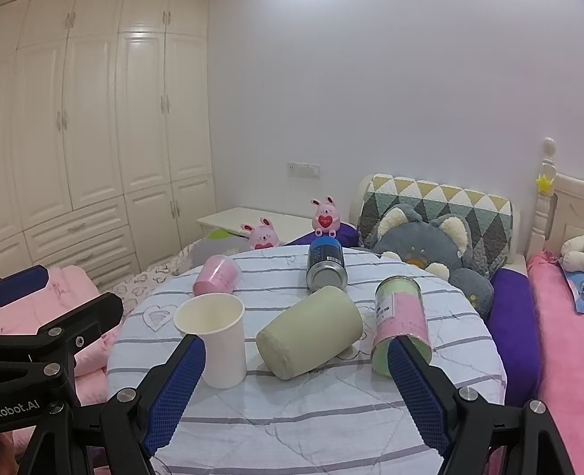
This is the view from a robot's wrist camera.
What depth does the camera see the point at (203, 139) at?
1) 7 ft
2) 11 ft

1) 7 ft

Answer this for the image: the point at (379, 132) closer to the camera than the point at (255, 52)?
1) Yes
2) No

1) Yes

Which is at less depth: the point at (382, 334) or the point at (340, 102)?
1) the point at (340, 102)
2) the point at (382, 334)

2) the point at (382, 334)

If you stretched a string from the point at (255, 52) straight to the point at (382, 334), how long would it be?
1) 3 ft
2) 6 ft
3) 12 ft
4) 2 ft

2) 6 ft

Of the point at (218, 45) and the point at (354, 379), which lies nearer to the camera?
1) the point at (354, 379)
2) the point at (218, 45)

1) the point at (354, 379)

